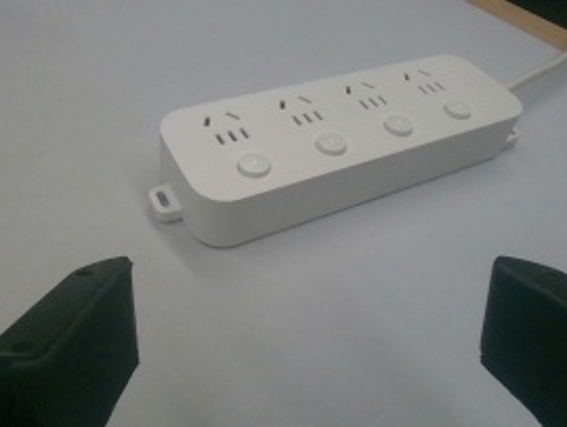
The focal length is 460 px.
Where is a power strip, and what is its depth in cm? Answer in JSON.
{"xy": [282, 154], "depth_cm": 21.1}
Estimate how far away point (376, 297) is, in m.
0.208
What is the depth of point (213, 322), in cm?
19.1
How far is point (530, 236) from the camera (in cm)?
24.2
